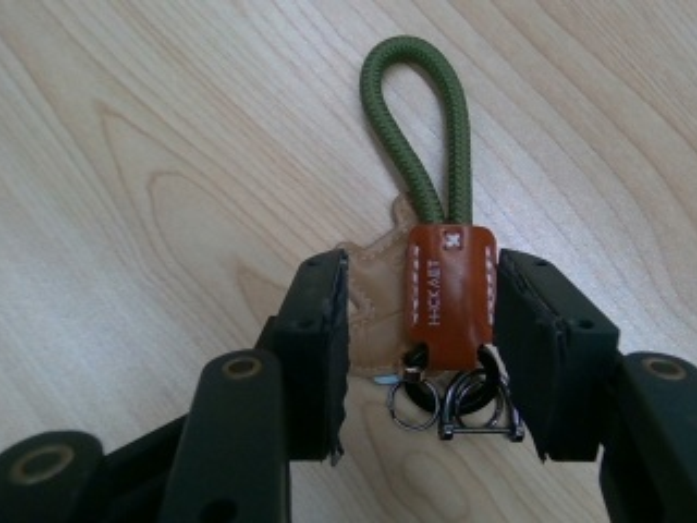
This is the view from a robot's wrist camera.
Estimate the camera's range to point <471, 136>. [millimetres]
Roughly 150 millimetres.
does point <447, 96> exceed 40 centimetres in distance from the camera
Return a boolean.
false
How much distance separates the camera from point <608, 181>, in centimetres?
14.5 centimetres, roughly.
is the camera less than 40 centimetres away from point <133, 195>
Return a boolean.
true
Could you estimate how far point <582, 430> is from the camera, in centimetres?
I'd say 7.4 centimetres.
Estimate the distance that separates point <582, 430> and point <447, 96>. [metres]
roughly 0.108 metres
